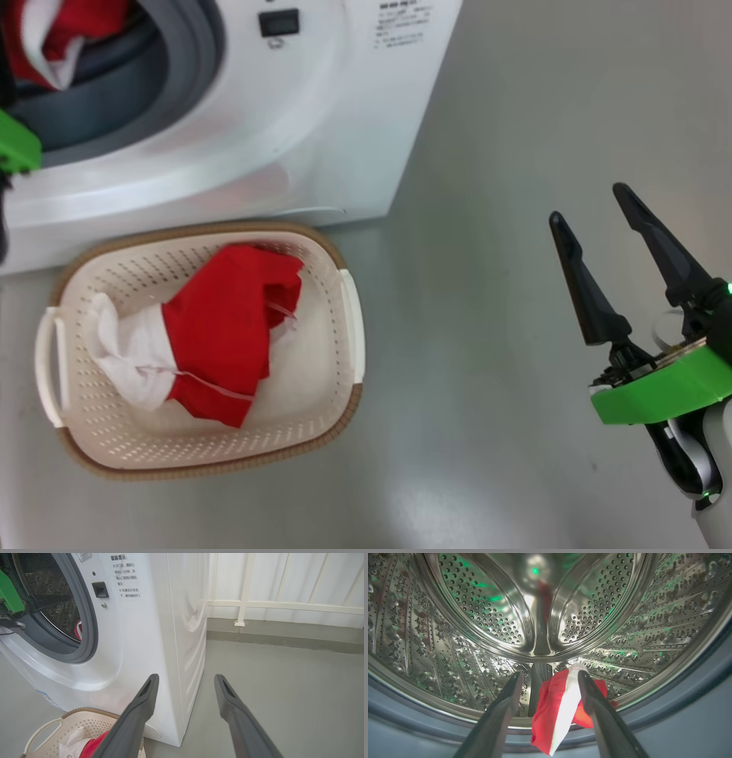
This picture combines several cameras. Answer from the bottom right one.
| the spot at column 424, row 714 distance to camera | 13.0 centimeters |
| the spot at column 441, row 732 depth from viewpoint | 13.4 centimeters |
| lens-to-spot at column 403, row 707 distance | 11.8 centimeters |
